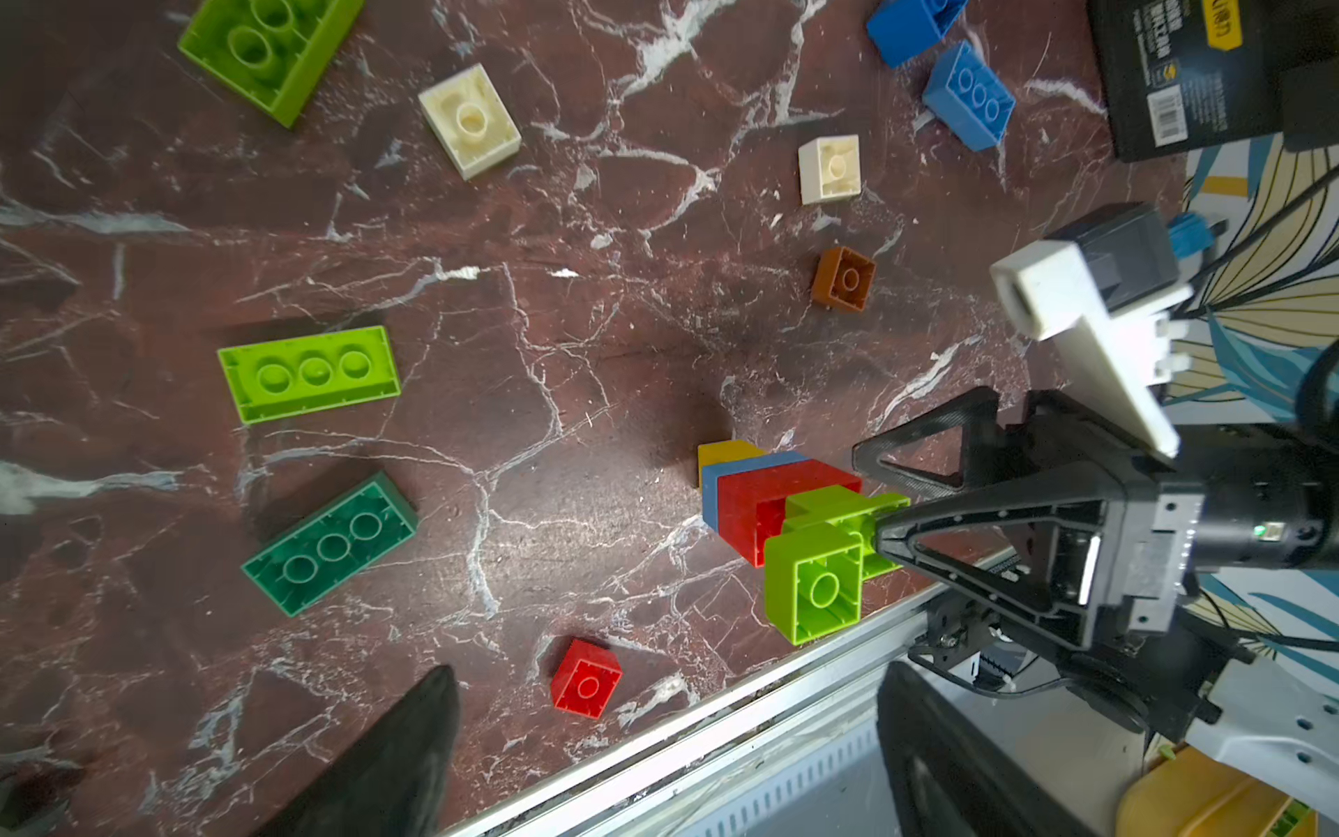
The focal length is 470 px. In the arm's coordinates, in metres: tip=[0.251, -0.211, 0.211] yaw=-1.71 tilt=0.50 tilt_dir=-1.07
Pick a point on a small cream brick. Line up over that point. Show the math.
Small cream brick: pixel (471, 123)
Going straight down, the gripper lands at: (531, 452)
Offset right in the image: about -0.021 m
Offset up in the image: about 0.153 m
Image right, in the arm's axes = (cos(yaw), sin(yaw)) = (cos(-1.71), sin(-1.71)) = (-0.139, -0.990)
Image up, in the arm's axes = (-sin(yaw), cos(yaw)) = (0.990, -0.139)
Move = offset right * image right + offset up * image up = -0.021 * (-0.139, -0.990) + 0.153 * (0.990, -0.139) = (0.154, 0.000) m
Goal = tip + move = (0.251, -0.211) + (0.154, 0.000) = (0.405, -0.211) m
Length of the move = sqrt(0.154^2 + 0.000^2) = 0.154 m
Lined up already (within 0.02 m)? 0.154 >= 0.02, so no
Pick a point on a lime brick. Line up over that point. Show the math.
Lime brick: pixel (314, 373)
Going straight down, the gripper lands at: (531, 452)
Offset right in the image: about -0.097 m
Offset up in the image: about 0.048 m
Image right, in the arm's axes = (cos(yaw), sin(yaw)) = (cos(-1.71), sin(-1.71)) = (-0.139, -0.990)
Image up, in the arm's axes = (-sin(yaw), cos(yaw)) = (0.990, -0.139)
Move = offset right * image right + offset up * image up = -0.097 * (-0.139, -0.990) + 0.048 * (0.990, -0.139) = (0.061, 0.089) m
Goal = tip + move = (0.251, -0.211) + (0.061, 0.089) = (0.312, -0.122) m
Length of the move = sqrt(0.061^2 + 0.089^2) = 0.108 m
Lined up already (within 0.02 m)? 0.108 >= 0.02, so no
